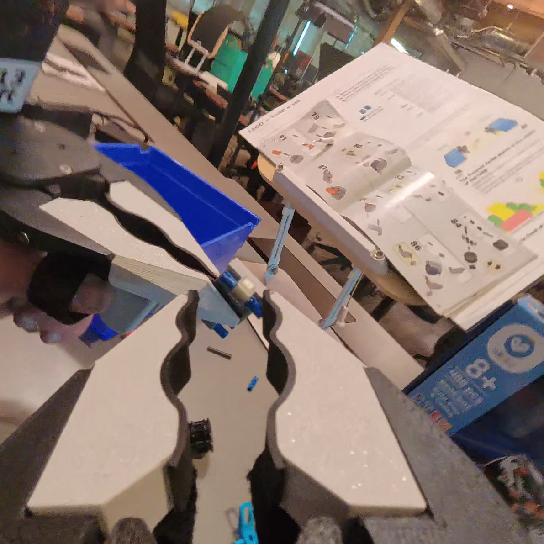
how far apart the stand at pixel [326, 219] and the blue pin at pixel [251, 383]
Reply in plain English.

The stand at pixel [326, 219] and the blue pin at pixel [251, 383] are 22cm apart.

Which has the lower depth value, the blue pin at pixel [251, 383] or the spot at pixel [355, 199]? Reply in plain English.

Between the blue pin at pixel [251, 383] and the spot at pixel [355, 199], the one more in the foreground is the blue pin at pixel [251, 383].

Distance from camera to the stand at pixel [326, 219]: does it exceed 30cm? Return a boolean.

true

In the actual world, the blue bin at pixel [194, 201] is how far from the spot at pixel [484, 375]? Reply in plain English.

Taking depth into account, the blue bin at pixel [194, 201] and the spot at pixel [484, 375] are 44cm apart.

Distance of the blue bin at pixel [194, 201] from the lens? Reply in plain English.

In camera coordinates, the blue bin at pixel [194, 201] has a depth of 58cm.

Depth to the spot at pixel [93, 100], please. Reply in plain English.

Relative to the camera, the spot at pixel [93, 100] sits at a depth of 102cm.

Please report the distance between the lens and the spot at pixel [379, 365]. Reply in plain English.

The spot at pixel [379, 365] appears at a camera distance of 62cm.

